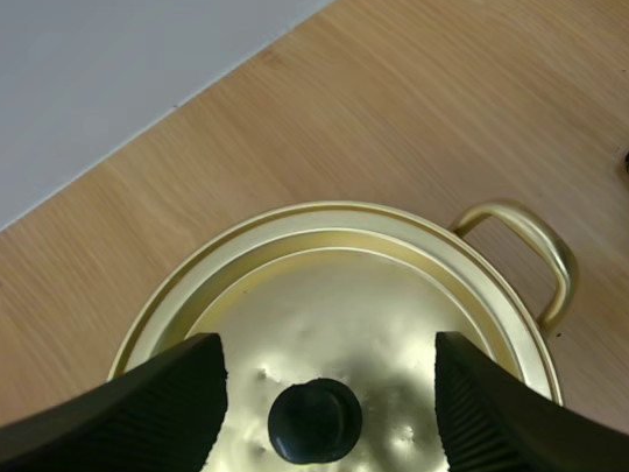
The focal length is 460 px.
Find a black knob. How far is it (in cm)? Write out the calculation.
Location: (316, 415)
Edge pixels: (315, 380), (315, 462)
Size in pixels = 462 - 380 = 82 px
Actual size ≈ 2.4 cm
Distance from the camera = focal length · actual size / size in pixels = 460 · 2.4 / 82 = 13.5 cm
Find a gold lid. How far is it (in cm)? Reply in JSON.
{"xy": [337, 290], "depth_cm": 18.6}
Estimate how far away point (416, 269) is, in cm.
18.7
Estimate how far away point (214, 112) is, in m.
0.306
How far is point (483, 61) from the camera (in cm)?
30.0
